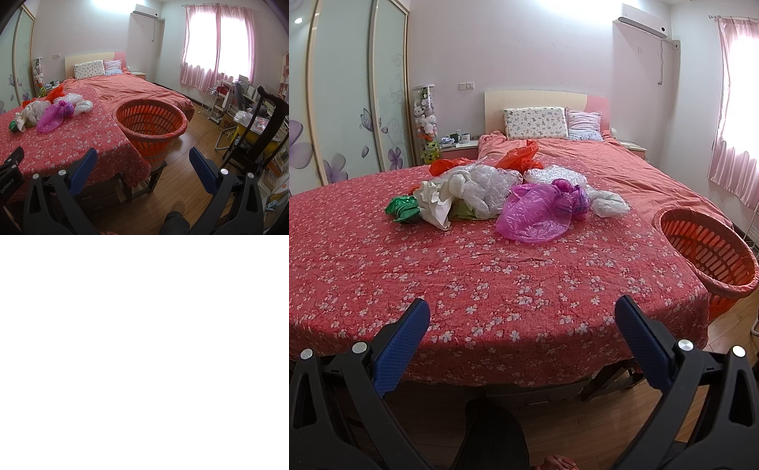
Which of the orange slatted basket at (150, 122) and pixel (177, 188) is at the front, depth-wise? The orange slatted basket at (150, 122)
Of the two, the bed at (130, 88) and pixel (160, 122), which one is farther back? The bed at (130, 88)
Need the farther of pixel (150, 46) and pixel (48, 109) from the camera. Pixel (150, 46)
Along the viewing direction, how far away is pixel (84, 126)? In centimeters, please. 30.6 cm
Pixel (209, 87) or pixel (110, 196), which one's closer? Pixel (110, 196)
How far are the orange slatted basket at (150, 122) and the bed at (130, 88) from each other? In centimeters, please. 106.8 cm
